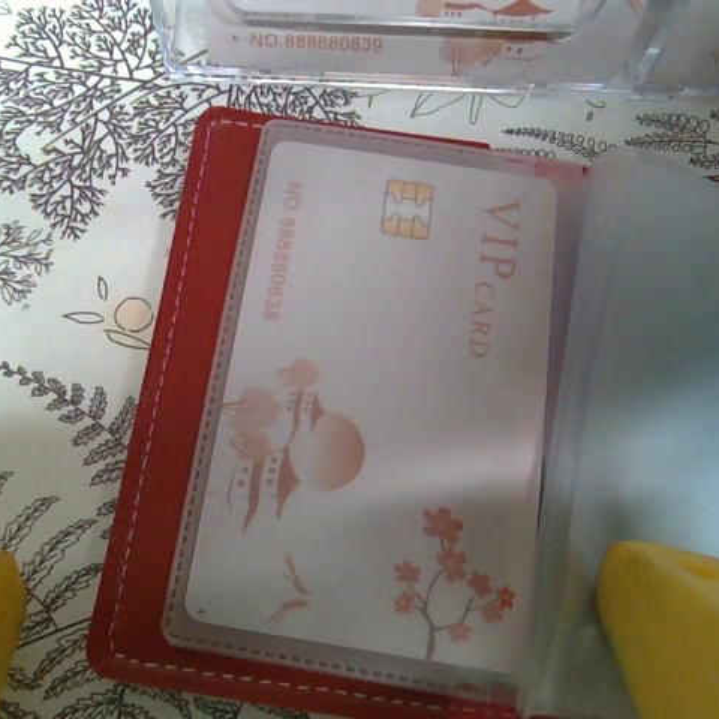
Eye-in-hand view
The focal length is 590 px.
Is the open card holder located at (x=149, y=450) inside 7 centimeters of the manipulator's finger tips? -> yes
